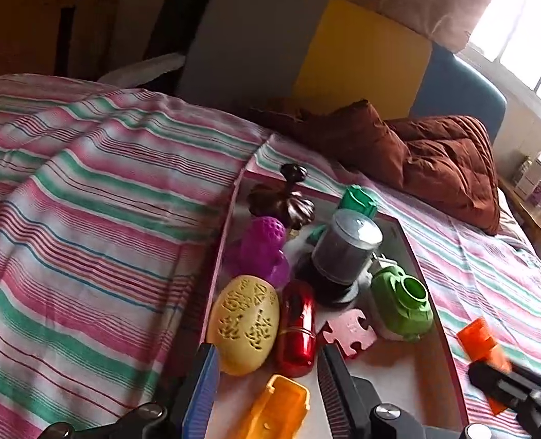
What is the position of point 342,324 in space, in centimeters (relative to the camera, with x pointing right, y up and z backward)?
(5.2, -7.4, -21.5)

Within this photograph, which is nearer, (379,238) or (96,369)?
(96,369)

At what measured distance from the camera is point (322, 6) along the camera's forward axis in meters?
0.857

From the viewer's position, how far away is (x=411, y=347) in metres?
0.235

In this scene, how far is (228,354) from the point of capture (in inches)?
6.36

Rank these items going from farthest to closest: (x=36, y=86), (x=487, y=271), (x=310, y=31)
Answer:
(x=310, y=31) → (x=36, y=86) → (x=487, y=271)

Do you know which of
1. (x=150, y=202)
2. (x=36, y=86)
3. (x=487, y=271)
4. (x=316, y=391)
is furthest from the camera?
(x=36, y=86)

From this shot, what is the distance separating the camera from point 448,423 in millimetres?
170

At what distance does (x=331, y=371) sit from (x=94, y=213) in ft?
0.818

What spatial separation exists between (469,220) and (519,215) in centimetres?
69.9

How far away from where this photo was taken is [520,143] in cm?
117.8

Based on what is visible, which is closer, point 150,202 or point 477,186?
point 150,202

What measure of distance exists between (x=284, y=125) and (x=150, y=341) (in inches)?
16.52

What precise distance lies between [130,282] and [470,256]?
48.6cm

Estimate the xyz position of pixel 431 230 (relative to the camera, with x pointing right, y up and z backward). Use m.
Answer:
(0.249, -0.010, -0.448)

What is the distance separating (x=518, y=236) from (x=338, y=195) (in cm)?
57.0

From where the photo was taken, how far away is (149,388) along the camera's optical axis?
14.4 cm

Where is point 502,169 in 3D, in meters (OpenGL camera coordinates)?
(1.132, 0.292, -1.249)

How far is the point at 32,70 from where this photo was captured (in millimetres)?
766

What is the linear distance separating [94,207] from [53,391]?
17.6 centimetres

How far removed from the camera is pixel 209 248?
25.7cm

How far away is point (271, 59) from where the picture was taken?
0.934 m

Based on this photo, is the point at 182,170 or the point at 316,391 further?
the point at 182,170
